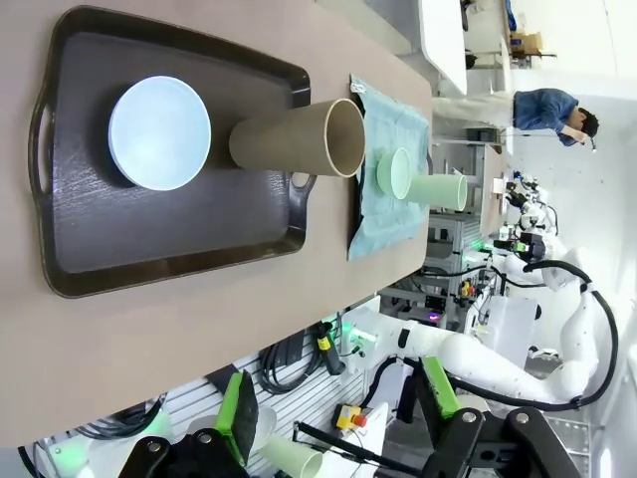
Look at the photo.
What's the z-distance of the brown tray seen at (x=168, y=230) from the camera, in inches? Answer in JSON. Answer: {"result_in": 16.8}
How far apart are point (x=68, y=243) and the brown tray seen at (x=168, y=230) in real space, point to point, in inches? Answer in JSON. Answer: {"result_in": 5.4}
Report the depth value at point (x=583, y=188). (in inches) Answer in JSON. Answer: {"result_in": 129.5}
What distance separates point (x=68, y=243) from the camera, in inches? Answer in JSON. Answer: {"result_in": 12.3}
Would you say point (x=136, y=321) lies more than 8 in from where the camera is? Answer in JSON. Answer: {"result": true}
